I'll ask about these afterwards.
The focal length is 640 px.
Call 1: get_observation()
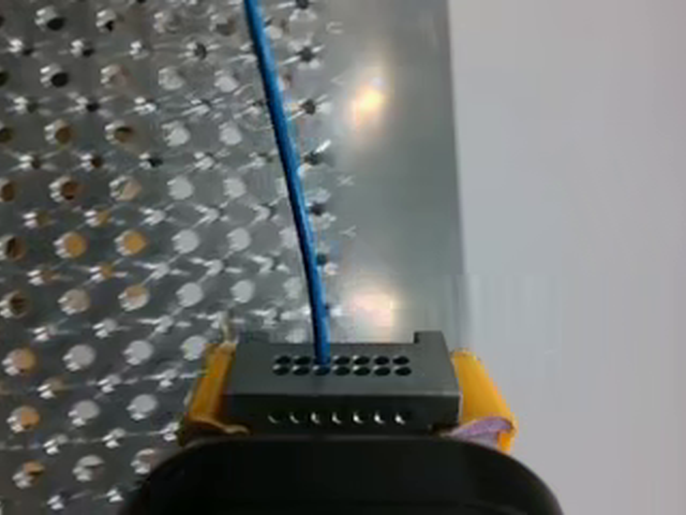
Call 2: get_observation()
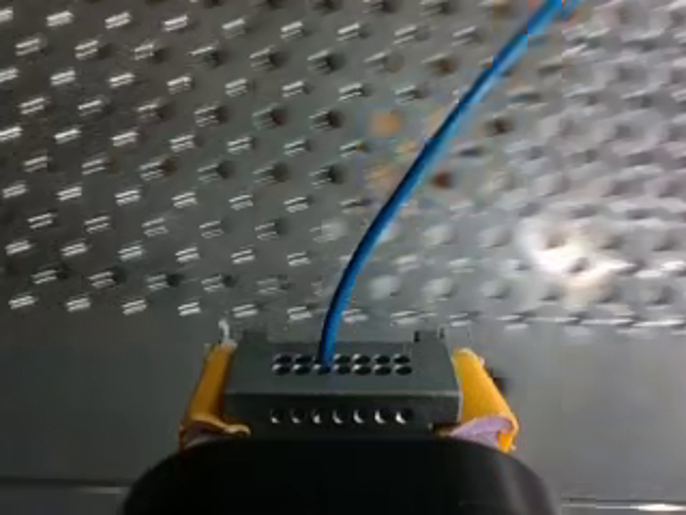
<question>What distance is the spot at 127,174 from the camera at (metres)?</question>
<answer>0.228 metres</answer>
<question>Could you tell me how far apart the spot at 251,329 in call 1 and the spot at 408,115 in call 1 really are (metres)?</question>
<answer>0.106 metres</answer>
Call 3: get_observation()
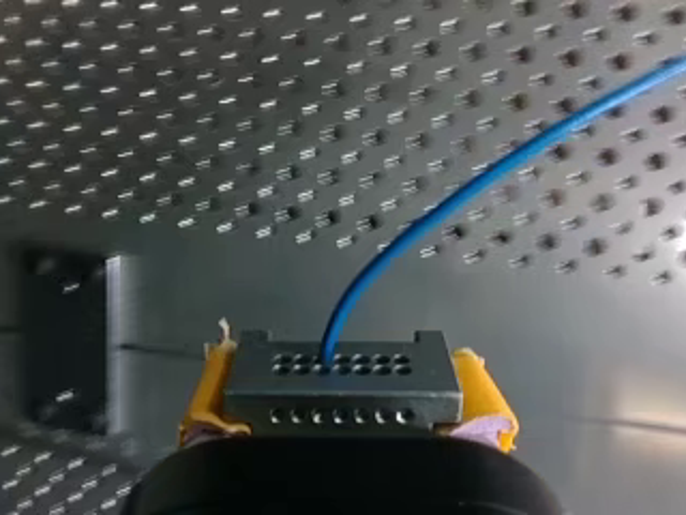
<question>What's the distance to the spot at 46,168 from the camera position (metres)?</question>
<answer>0.326 metres</answer>
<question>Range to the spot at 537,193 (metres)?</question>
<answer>0.290 metres</answer>
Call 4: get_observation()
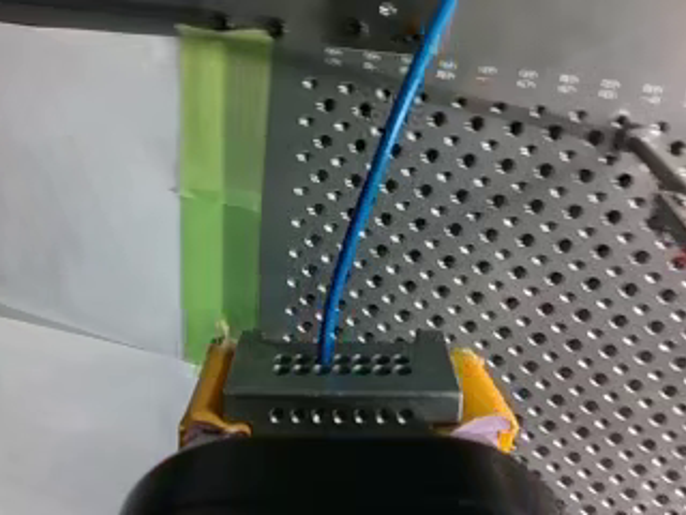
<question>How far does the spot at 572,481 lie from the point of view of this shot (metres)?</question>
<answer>0.418 metres</answer>
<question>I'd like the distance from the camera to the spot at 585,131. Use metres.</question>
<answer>0.334 metres</answer>
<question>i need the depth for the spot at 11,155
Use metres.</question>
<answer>0.403 metres</answer>
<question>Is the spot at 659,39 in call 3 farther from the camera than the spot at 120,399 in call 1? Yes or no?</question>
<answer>yes</answer>
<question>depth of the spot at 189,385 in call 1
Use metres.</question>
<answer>0.238 metres</answer>
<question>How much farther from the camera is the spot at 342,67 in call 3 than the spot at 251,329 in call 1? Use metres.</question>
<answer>0.051 metres</answer>
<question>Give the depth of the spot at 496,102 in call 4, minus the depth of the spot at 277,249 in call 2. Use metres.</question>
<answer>0.104 metres</answer>
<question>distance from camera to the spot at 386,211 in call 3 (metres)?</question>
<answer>0.302 metres</answer>
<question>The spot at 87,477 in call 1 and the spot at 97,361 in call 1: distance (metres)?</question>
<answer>0.041 metres</answer>
